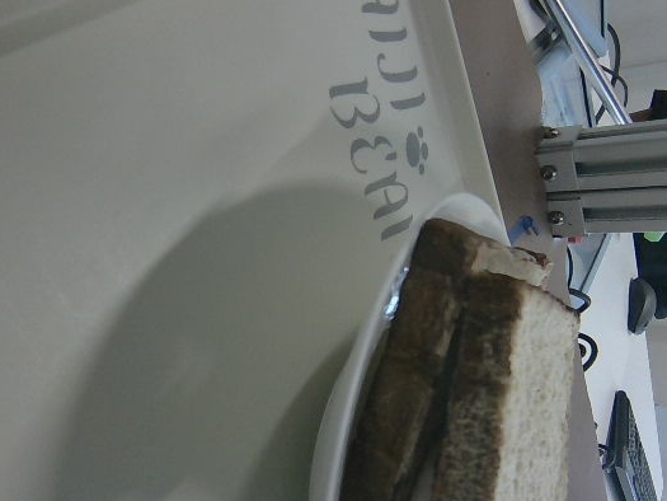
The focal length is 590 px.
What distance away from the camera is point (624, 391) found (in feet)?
3.411

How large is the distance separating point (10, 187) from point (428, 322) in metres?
0.106

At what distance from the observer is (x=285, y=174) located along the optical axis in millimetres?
188

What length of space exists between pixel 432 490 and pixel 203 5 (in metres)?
0.140

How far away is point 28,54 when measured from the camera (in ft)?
0.404

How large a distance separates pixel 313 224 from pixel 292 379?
0.051 meters

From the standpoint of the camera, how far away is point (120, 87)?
0.462 feet

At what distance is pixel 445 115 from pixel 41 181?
0.194m

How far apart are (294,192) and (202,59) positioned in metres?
0.050

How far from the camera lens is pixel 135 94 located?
0.144 meters

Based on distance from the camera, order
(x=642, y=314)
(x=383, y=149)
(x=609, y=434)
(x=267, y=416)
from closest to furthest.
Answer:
1. (x=267, y=416)
2. (x=383, y=149)
3. (x=609, y=434)
4. (x=642, y=314)

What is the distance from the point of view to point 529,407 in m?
0.160

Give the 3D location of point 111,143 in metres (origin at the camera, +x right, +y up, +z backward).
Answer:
(-0.052, 0.025, -0.139)

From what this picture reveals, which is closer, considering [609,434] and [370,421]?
[370,421]

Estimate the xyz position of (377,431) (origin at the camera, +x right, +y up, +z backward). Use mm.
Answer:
(12, -48, -155)

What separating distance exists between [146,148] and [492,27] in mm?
240

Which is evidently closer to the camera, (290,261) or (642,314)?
(290,261)

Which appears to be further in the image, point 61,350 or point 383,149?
point 383,149

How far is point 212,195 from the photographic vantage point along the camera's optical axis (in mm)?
163

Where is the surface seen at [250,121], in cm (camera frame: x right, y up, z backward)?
(-2.4, 3.8, -17.5)

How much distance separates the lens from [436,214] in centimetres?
26.1

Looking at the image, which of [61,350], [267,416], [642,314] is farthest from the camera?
[642,314]

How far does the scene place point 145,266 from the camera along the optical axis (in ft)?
0.477
